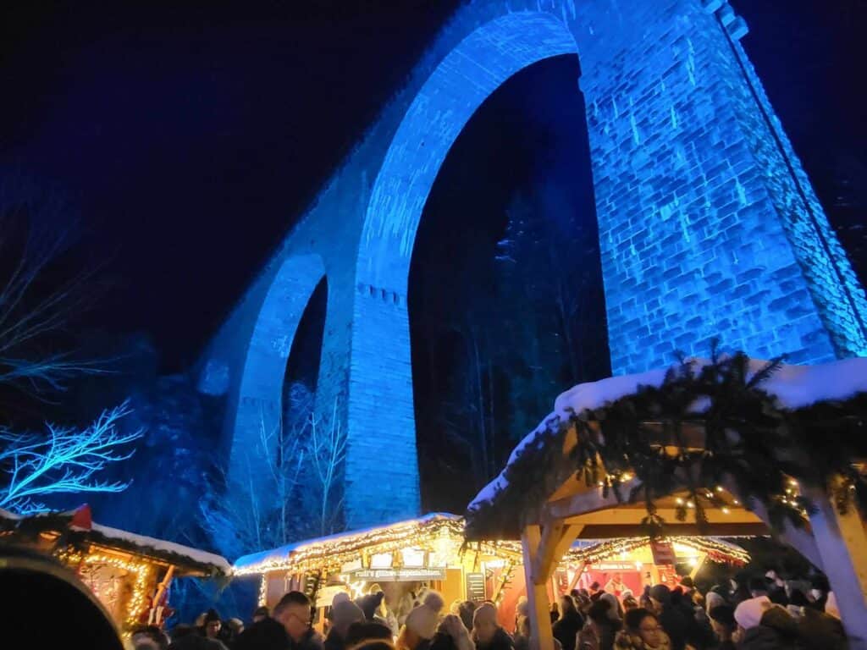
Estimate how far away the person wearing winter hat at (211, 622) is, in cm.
546.1
